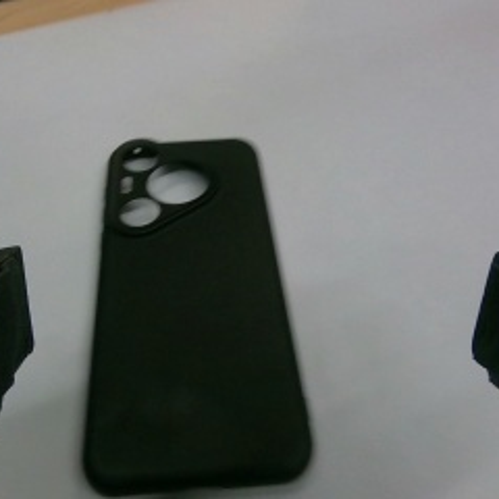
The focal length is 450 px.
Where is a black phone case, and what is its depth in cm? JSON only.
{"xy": [198, 410], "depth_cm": 15.6}
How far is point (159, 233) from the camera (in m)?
0.200
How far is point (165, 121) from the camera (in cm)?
25.9
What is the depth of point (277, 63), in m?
0.292
